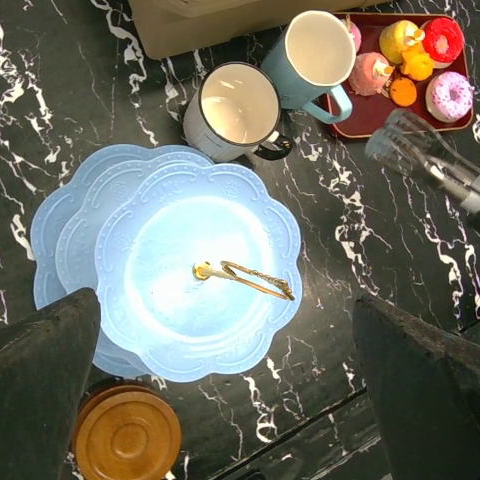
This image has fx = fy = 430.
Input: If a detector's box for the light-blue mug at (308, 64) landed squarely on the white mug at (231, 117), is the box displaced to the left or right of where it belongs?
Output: left
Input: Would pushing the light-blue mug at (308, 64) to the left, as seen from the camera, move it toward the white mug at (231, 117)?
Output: yes
